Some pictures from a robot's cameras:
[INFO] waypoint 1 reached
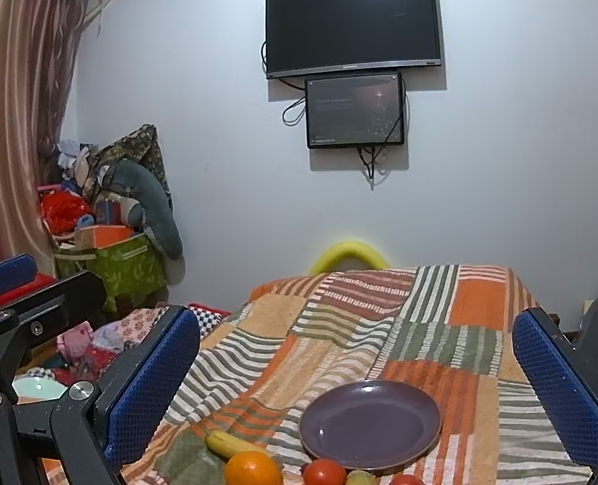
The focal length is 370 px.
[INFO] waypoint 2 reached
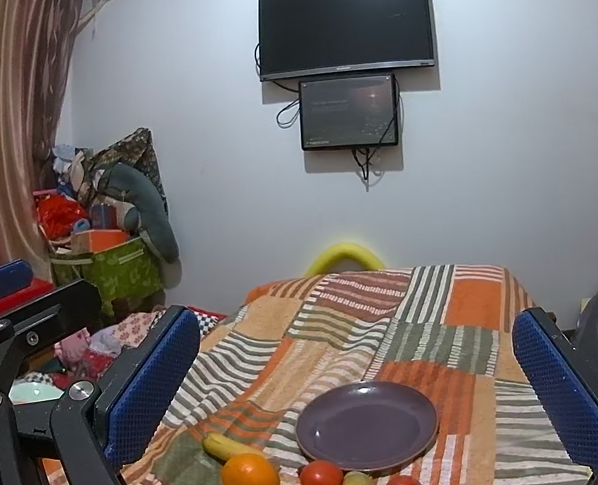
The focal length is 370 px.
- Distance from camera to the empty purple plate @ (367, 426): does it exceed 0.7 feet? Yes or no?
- yes
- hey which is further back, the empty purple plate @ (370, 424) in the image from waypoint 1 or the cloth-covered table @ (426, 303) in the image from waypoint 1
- The cloth-covered table is deeper.
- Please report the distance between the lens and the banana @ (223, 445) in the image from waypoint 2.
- That's 1.4 feet.
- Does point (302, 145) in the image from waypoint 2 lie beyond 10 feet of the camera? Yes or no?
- no
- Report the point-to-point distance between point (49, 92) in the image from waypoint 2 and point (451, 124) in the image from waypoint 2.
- Estimated: 7.1 feet.
